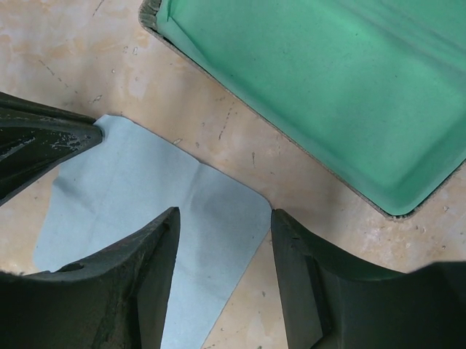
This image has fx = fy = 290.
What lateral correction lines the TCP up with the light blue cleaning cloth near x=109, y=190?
Left 7.5 centimeters
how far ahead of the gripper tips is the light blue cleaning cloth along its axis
3.0 centimeters
